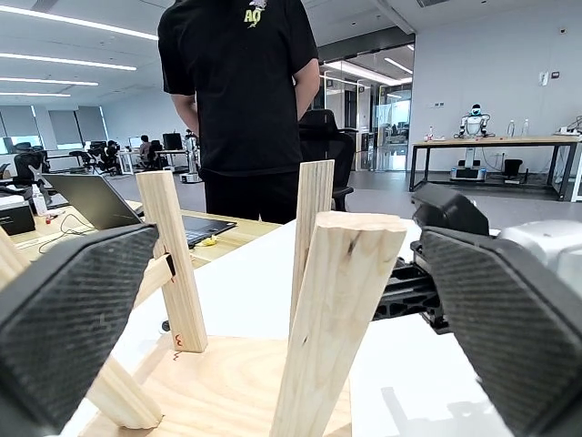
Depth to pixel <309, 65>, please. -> 37.1 in.
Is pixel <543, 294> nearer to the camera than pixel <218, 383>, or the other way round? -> Pixel <543, 294>.
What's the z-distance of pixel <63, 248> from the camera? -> 2.5 in.
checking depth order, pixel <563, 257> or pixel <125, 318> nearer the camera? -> Pixel <125, 318>.
